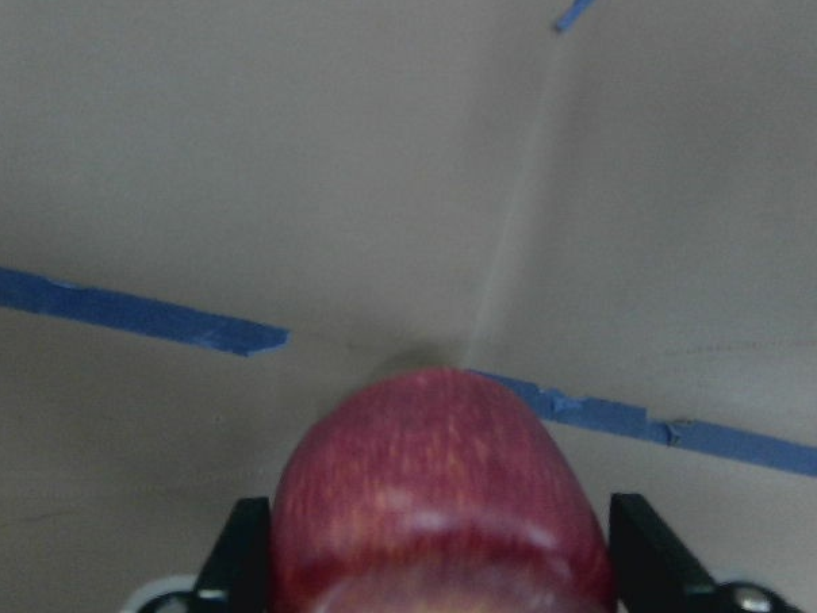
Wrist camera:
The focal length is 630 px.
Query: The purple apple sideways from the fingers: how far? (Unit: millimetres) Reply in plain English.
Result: Around 3 mm left.
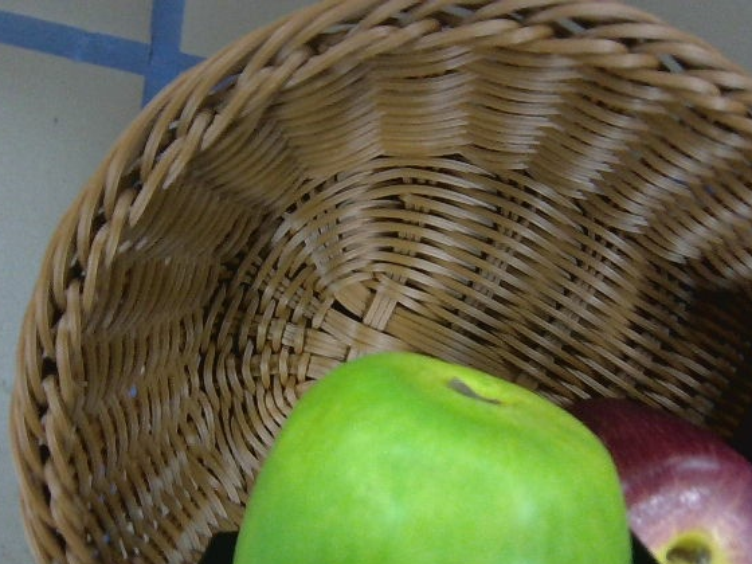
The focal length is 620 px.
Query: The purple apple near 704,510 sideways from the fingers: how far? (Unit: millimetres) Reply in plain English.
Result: Around 87 mm right.
